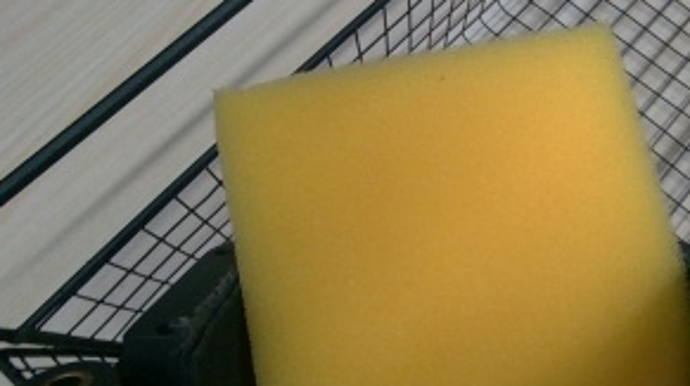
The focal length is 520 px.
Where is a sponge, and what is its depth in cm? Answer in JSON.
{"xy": [465, 292], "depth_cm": 7.7}
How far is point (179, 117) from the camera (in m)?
0.236
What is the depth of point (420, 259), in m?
0.077
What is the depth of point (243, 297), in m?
0.079
